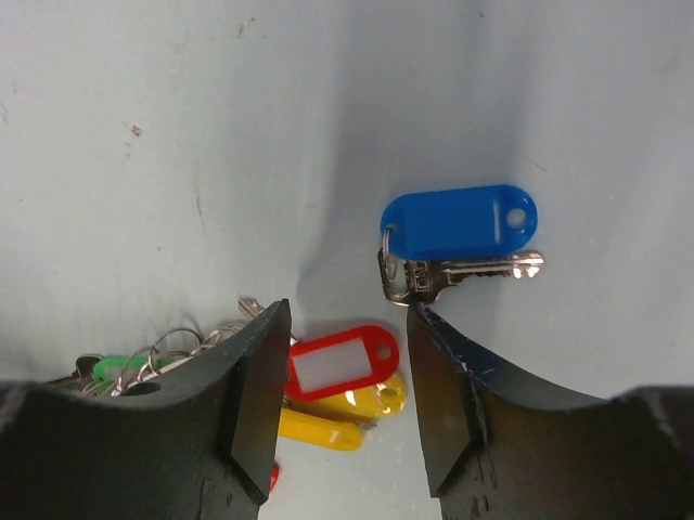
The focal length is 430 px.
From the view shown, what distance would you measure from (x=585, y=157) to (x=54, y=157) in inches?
7.86

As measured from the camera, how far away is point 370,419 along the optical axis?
0.170 meters

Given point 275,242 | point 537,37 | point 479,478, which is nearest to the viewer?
point 479,478

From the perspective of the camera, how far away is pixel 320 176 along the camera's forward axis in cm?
14.6

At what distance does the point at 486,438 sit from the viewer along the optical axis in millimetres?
64

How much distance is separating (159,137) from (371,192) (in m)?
0.084

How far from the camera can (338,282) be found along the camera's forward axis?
15.7 cm

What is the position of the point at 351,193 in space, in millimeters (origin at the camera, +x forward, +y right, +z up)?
(145, 0, 24)

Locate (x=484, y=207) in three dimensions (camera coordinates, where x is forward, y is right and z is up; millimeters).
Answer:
(129, 40, 17)

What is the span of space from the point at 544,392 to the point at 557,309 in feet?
0.248

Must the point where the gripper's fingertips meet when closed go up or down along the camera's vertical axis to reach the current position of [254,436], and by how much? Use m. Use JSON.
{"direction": "down", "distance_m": 0.022}

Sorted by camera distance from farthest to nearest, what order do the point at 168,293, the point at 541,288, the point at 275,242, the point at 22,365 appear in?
the point at 22,365
the point at 168,293
the point at 275,242
the point at 541,288

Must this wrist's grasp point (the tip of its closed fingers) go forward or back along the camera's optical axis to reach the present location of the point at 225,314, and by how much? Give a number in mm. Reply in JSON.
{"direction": "forward", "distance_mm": 27}

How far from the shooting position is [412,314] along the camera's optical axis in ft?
0.453

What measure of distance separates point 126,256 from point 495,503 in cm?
17.0

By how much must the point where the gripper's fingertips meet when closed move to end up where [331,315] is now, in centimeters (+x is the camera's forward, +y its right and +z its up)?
(1.3, -0.7, -0.3)

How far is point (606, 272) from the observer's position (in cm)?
13.0

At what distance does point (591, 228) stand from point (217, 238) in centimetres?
13.1

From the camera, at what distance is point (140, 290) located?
18.5cm

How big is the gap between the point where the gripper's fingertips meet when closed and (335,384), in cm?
3.2

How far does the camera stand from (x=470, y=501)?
0.078 metres

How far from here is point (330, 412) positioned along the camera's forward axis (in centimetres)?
16.9

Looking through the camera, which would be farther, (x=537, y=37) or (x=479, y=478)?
(x=537, y=37)

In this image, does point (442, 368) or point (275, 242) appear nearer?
point (442, 368)

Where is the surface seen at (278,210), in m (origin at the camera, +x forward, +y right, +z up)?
(0.155, -0.027, 0.019)

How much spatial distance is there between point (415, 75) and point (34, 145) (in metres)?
0.161

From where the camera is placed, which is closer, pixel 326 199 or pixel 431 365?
pixel 431 365
